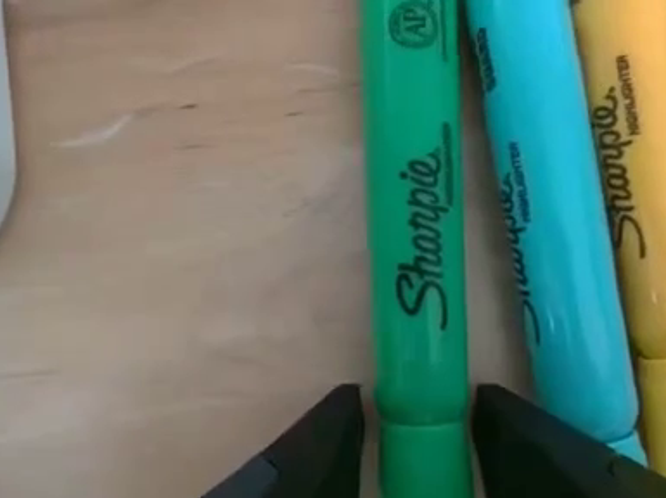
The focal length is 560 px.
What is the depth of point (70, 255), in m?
0.108
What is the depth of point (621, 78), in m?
0.098
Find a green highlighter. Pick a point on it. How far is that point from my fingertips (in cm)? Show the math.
Where the fingertips would meet: at (423, 414), depth ≈ 11.0 cm
Green highlighter: at (416, 260), depth ≈ 9.4 cm
Forward = object depth - fingertip depth = 9.4 - 11.0 = -1.6 cm
Right of the fingertips ≈ -0.3 cm
Down from the fingertips ≈ -2.9 cm
Total distance = sqrt(forward^2 + right^2 + down^2) = sqrt((-1.6)^2 + (-0.3)^2 + (-2.9)^2) = 3.3 cm
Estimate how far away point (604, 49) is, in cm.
9.8
